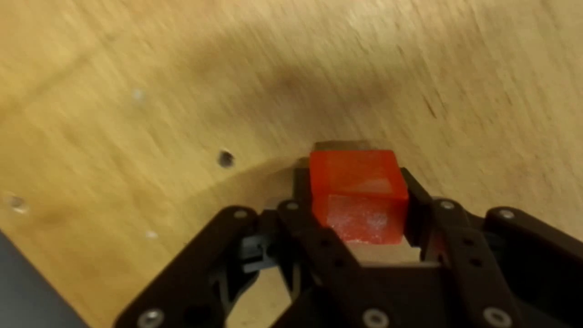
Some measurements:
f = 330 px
gripper opening for the orange block located at [360, 201] - 1.6 inches.
